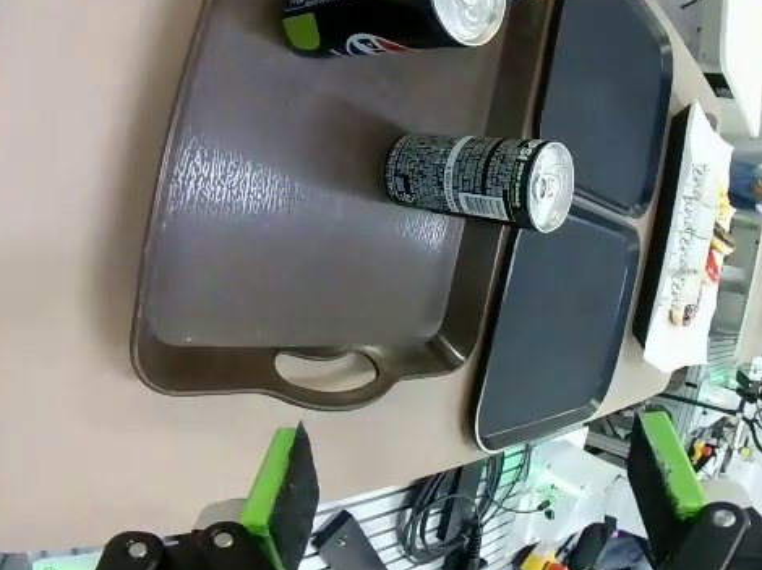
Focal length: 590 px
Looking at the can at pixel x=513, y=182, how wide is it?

The can at pixel x=513, y=182: about 44 mm.

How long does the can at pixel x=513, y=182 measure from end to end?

I'd put the can at pixel x=513, y=182 at 118 mm.

